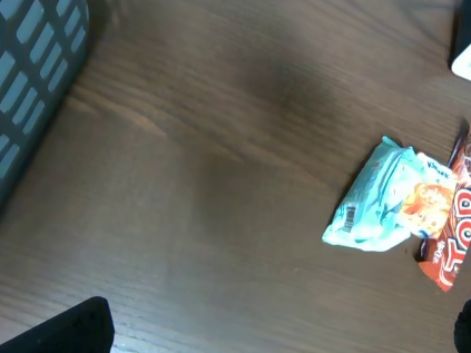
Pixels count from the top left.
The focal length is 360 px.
Which of the barcode or the red-orange packet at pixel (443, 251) is nearest the gripper's fingertips?
Answer: The barcode
